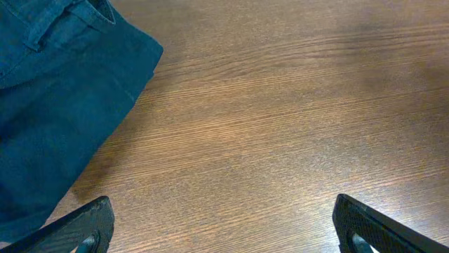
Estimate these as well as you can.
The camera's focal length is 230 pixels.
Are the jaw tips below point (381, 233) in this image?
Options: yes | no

no

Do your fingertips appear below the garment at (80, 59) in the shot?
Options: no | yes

yes

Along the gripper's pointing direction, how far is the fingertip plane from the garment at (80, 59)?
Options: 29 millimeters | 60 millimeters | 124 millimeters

124 millimeters

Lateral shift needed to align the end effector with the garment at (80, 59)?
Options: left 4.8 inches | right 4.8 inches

left 4.8 inches

